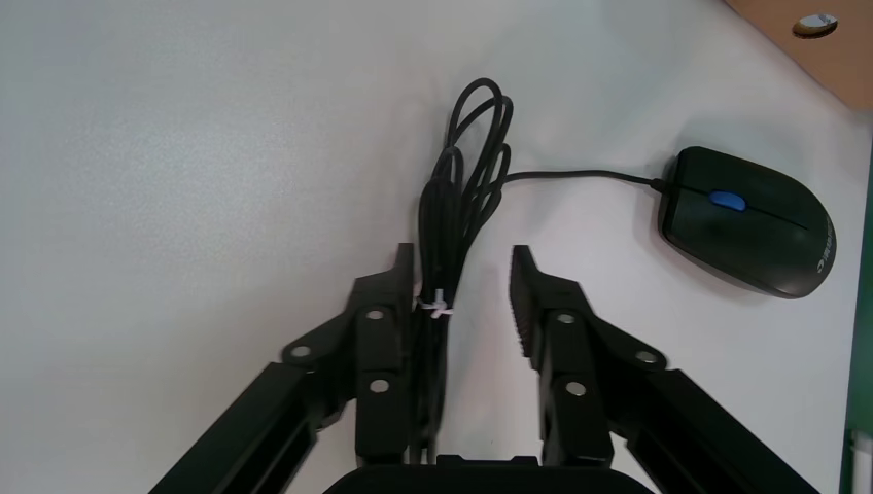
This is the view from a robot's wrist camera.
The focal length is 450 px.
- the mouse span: 0.09m
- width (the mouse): 0.06m
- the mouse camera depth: 0.22m
